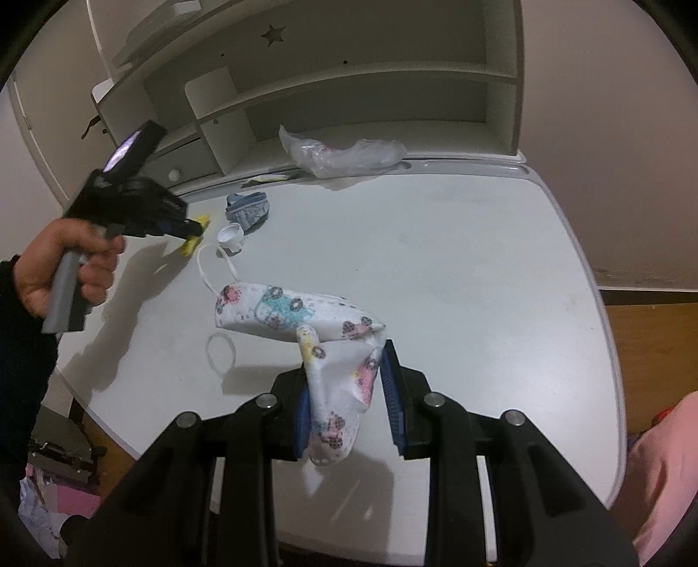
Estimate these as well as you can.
Q: Judging from the image, how far is the white face mask @ (297,312) from the point at (161,230)? Use a full sentence.
A: Measured in 3D, the distance from the white face mask @ (297,312) to the point at (161,230) is 25.3 centimeters.
Q: Judging from the image, how far is the point at (552,352) from the point at (544,394)? Use a full sentence.
A: Measured in 3D, the distance from the point at (552,352) to the point at (544,394) is 3.4 centimeters.
Q: Judging from the image, how far is the point at (453,326) from the point at (333,384)? Use a full sentence.
A: Measured in 3D, the distance from the point at (453,326) to the point at (333,384) is 12.3 centimeters.
